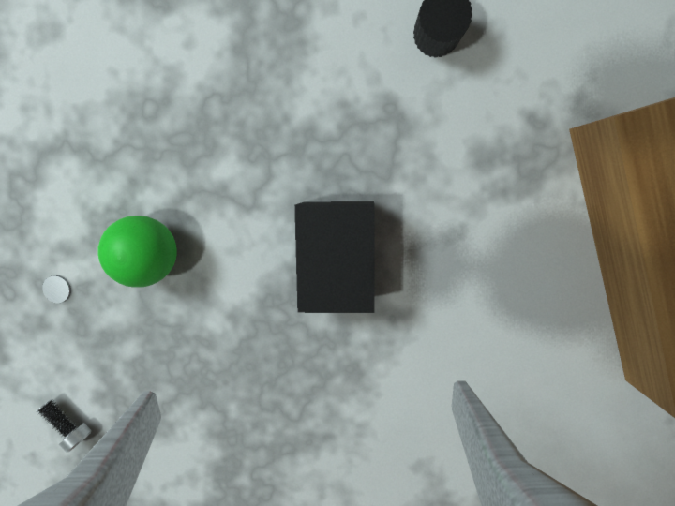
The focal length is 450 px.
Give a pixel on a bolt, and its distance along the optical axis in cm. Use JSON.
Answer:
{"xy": [64, 425], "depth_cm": 29.8}

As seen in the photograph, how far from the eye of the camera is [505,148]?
0.265 meters

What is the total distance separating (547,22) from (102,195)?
0.285m

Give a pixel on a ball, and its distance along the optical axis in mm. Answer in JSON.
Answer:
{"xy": [137, 251], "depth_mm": 247}

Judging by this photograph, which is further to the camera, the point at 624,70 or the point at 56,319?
the point at 56,319

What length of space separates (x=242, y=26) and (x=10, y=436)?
320mm

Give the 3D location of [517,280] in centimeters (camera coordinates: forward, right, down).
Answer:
(27.6, 11.1, 1.7)

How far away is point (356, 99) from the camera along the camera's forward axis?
0.873 feet

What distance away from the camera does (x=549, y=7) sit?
0.252 metres

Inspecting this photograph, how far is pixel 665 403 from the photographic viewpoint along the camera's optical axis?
9.53 inches

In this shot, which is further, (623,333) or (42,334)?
(42,334)

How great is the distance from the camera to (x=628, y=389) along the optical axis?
283mm

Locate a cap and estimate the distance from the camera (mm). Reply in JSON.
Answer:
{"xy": [442, 25], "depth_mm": 230}

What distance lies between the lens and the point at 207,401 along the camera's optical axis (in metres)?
0.303

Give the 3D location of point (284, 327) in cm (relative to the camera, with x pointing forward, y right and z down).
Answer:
(29.1, -3.4, 4.8)

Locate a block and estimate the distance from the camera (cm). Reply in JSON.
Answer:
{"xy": [335, 257], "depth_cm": 24.5}

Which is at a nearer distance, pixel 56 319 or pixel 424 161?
pixel 424 161

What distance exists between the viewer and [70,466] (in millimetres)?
317

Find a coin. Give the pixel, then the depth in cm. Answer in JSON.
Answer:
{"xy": [56, 289], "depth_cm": 29.5}

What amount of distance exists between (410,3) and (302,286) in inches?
6.79

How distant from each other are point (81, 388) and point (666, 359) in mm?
355

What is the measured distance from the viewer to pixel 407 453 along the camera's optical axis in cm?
29.9
